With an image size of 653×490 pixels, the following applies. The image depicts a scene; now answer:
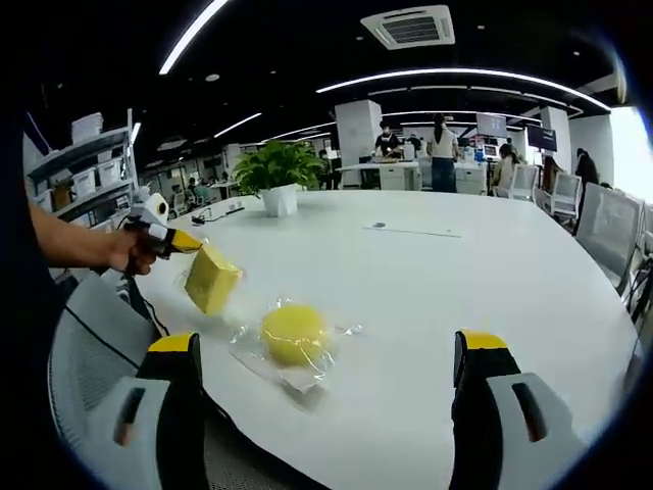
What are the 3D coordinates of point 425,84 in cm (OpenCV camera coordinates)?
(221.1, -355.7, 351.3)

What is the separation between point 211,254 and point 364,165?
356.0cm

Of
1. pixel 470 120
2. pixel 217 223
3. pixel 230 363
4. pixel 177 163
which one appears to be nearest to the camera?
pixel 230 363

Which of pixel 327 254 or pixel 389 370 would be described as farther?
pixel 327 254

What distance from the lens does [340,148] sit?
540.2cm

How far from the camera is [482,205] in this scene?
0.811 metres

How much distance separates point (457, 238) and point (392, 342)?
1.351ft

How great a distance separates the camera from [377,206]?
923 millimetres

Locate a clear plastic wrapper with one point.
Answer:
(273,362)

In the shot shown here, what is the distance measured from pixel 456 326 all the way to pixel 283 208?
0.793 metres

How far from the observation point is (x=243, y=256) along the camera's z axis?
0.559 meters

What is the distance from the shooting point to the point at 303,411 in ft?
0.529

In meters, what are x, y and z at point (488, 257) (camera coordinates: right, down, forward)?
(0.364, 0.036, 0.390)

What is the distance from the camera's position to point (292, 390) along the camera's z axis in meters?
0.188

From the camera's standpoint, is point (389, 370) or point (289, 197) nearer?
point (389, 370)

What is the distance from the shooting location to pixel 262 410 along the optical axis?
0.528 ft

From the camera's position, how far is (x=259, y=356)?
0.236 metres

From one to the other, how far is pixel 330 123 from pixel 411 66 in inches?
119.08
